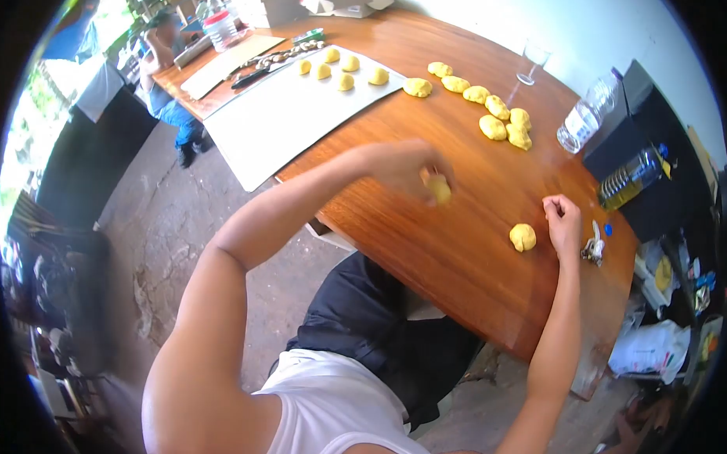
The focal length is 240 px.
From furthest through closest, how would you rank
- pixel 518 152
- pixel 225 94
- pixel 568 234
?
pixel 225 94 > pixel 518 152 > pixel 568 234

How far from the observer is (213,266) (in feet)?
0.749

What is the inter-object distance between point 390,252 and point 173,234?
5.352 feet

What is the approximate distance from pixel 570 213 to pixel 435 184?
0.856ft

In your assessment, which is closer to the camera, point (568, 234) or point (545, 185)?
point (568, 234)

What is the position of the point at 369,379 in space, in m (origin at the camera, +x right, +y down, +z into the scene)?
(0.010, 0.280, 0.380)

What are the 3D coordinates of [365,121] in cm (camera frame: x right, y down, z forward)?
(0.4, -21.7, 46.5)

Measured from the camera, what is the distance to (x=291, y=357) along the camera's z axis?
0.457m

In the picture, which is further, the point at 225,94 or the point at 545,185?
the point at 225,94

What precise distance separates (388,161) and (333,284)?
1.224 feet

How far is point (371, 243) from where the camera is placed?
0.376 metres

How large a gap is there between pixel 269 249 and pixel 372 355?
1.026 ft

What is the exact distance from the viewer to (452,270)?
0.348 meters

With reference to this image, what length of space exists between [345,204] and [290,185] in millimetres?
133

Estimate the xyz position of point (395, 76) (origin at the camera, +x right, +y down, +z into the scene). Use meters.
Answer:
(0.077, -0.370, 0.508)

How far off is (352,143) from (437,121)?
0.631 feet

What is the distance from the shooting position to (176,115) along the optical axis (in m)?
1.084

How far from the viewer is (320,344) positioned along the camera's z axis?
45.5 centimetres

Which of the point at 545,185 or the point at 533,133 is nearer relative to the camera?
the point at 545,185

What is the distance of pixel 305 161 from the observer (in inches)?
17.14

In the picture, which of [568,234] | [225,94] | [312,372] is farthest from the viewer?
[225,94]

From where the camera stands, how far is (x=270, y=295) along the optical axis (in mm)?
1106

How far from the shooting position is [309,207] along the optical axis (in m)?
0.290
